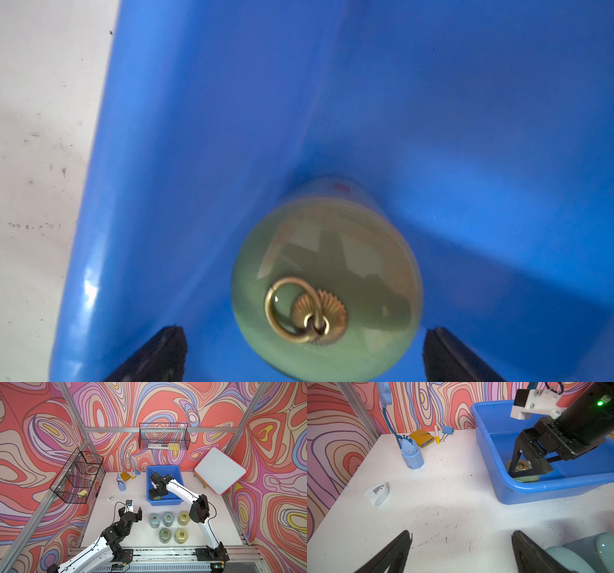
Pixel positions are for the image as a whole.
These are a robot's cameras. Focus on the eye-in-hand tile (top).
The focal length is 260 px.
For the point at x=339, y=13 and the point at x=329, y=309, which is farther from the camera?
point at x=339, y=13

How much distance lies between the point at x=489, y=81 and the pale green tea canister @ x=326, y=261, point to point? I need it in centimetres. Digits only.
15.6

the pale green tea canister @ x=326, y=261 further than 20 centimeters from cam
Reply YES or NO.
NO

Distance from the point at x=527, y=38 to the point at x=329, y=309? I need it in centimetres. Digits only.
19.0

